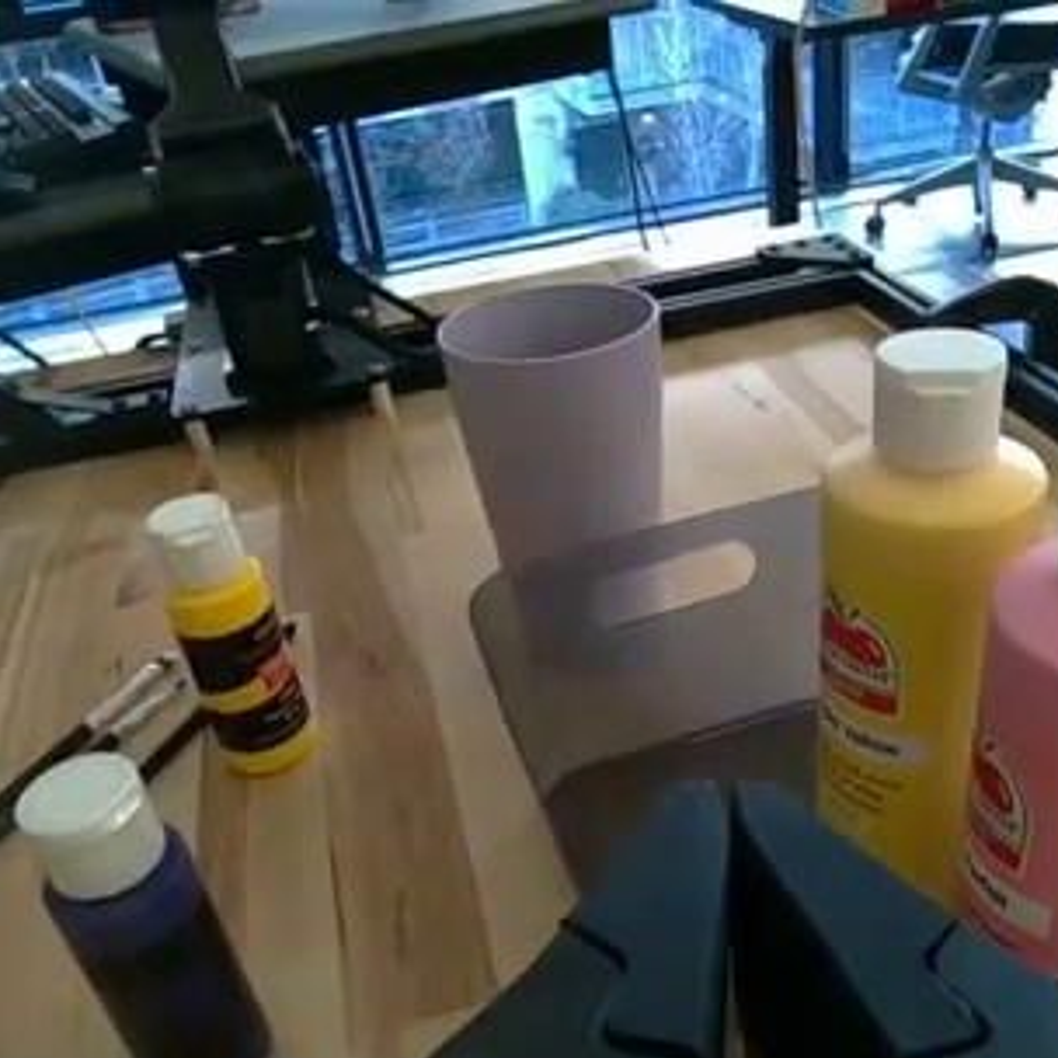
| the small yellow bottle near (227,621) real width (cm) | 3.1 |
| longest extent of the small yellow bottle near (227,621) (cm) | 10.0 |
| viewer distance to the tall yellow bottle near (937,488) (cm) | 23.7 |
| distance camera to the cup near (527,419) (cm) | 36.9 |
